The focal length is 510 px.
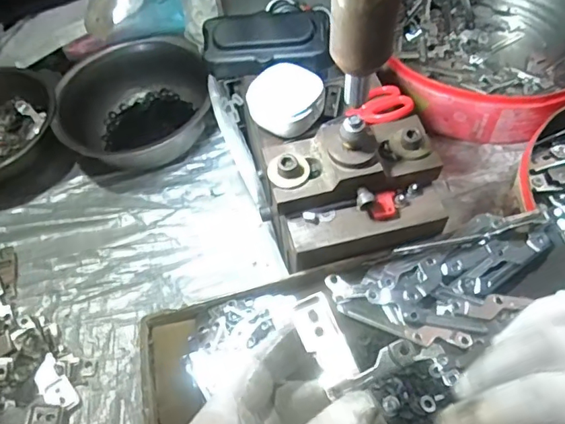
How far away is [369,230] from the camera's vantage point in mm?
351

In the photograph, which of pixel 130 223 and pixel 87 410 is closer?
pixel 87 410

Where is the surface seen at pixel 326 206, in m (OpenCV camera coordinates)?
(0.031, -0.004, 0.357)

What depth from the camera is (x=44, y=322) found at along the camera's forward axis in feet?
1.44

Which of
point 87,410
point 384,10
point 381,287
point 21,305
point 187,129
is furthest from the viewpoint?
point 187,129

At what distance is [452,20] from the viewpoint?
61.1 centimetres

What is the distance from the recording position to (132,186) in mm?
519

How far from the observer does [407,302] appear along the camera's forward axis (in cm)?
35.3

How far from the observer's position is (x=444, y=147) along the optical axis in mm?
525

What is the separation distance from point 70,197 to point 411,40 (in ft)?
1.35

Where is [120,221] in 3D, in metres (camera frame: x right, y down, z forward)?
(-0.156, 0.009, 0.492)

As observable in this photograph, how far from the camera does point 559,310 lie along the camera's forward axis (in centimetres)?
23.3

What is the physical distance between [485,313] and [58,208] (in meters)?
0.40

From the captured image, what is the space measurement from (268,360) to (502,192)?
33.1 centimetres

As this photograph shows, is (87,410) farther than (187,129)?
No

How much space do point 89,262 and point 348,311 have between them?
9.90 inches

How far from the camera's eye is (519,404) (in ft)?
0.69

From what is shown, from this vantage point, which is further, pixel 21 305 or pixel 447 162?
pixel 447 162

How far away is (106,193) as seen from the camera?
1.690 ft

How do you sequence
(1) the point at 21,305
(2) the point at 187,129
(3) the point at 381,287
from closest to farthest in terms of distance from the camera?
(3) the point at 381,287
(1) the point at 21,305
(2) the point at 187,129

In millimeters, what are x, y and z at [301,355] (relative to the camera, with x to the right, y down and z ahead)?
(9, 71, 254)

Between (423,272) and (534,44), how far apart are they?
0.38 meters

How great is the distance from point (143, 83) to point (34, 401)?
1.156 ft
